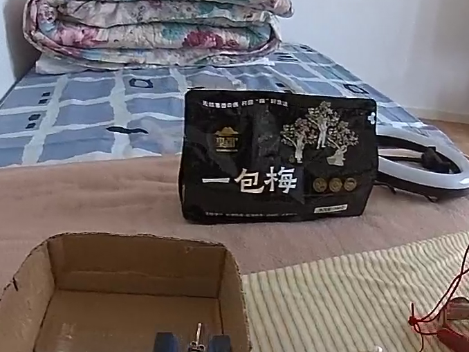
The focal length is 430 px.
**Can you measure the black printed bag seen at (261, 153) to the cardboard box seen at (96, 297), in cm? Just the number.**
23.7

**I'd like to know the width of the black printed bag seen at (261, 153). Measure in cm. Just the number.**
14.7

